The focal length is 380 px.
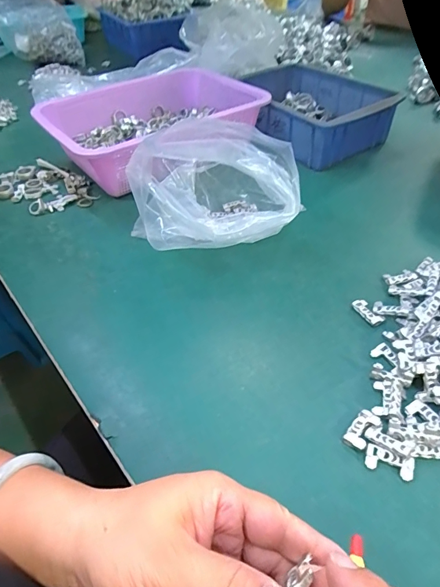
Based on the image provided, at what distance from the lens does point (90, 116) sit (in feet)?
2.07

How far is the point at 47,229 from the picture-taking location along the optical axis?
0.48 m

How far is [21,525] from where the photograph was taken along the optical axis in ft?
0.62

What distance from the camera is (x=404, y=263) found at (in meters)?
0.41

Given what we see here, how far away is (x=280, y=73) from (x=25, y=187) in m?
0.48

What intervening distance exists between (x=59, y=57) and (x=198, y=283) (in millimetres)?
970

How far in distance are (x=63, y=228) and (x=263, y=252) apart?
0.25 m

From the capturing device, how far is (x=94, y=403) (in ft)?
1.00

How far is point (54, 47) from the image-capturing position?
1.03 metres

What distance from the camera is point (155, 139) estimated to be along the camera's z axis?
16.27 inches

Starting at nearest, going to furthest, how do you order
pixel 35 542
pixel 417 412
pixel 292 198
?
pixel 35 542 → pixel 417 412 → pixel 292 198

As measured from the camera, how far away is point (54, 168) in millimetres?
575

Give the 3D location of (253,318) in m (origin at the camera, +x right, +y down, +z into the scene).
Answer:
(0.031, 0.024, 0.362)

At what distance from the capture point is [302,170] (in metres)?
0.55

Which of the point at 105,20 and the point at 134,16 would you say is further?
the point at 105,20

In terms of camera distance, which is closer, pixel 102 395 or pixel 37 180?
pixel 102 395

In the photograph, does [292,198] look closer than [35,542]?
No

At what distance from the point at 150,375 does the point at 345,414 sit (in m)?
0.16

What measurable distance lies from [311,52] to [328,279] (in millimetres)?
685

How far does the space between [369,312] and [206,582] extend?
0.871 feet

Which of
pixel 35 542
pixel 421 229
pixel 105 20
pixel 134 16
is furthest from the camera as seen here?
pixel 105 20

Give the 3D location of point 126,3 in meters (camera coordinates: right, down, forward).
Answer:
(-0.269, -0.835, 1.103)

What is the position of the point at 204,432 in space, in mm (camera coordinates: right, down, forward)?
(-12, 103, 284)
